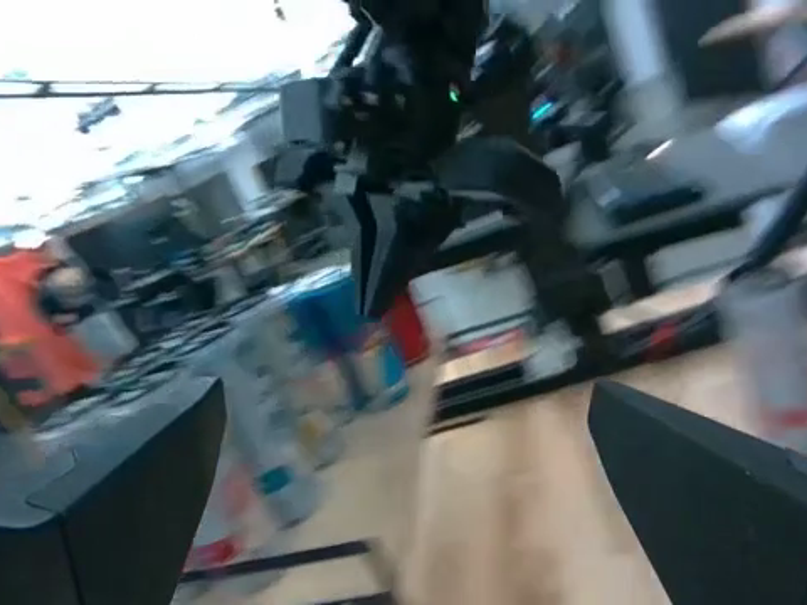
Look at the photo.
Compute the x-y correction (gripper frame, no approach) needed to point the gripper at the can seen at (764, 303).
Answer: 298 mm to the right / 82 mm down
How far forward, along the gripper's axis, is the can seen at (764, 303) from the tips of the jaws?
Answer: approx. 293 mm
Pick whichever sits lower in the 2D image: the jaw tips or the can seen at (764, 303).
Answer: the jaw tips
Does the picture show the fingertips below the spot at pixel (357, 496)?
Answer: no
